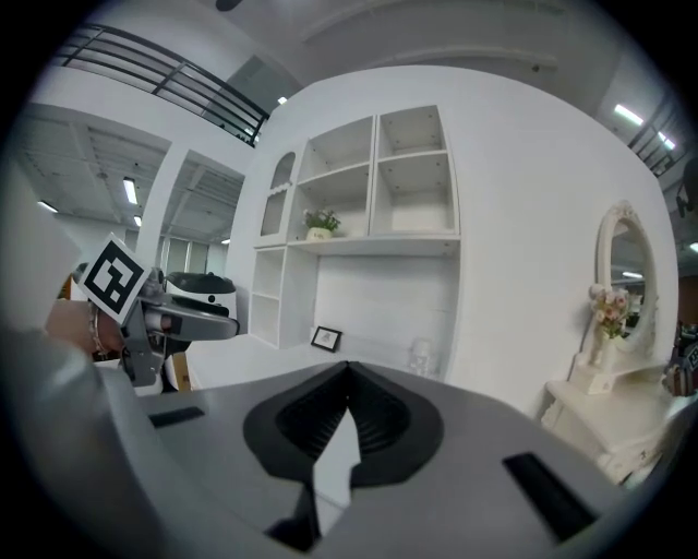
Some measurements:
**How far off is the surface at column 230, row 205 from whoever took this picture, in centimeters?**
273.1 cm

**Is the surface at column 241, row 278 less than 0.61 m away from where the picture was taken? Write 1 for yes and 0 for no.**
0

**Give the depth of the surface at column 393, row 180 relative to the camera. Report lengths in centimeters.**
64.1 cm

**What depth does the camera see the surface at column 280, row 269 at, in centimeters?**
101.0 cm

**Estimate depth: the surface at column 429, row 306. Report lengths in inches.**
25.8 in

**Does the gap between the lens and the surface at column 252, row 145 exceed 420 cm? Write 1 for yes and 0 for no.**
0

